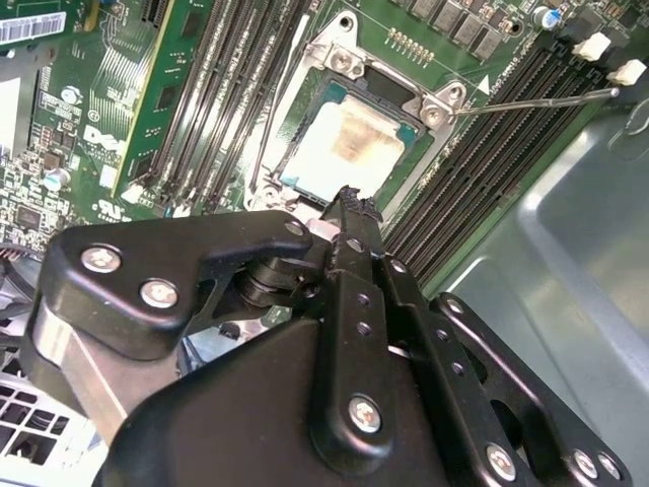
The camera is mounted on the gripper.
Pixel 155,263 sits 7 cm from the camera.
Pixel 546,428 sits 9 cm from the camera.
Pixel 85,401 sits 6 cm from the camera.
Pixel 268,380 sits 7 cm from the camera.
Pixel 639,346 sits 13 cm from the camera.
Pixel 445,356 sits 9 cm from the camera.
